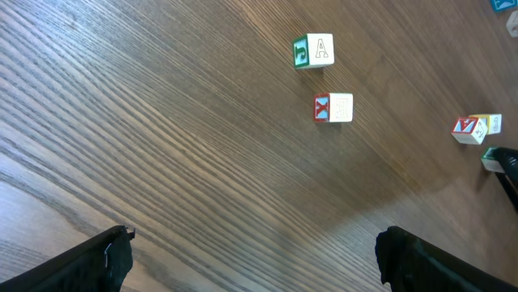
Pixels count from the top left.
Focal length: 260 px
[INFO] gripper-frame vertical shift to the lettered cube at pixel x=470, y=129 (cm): down: 7.2
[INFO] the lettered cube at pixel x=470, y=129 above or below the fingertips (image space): above
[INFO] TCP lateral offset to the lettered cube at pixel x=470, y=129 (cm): right: 30.6
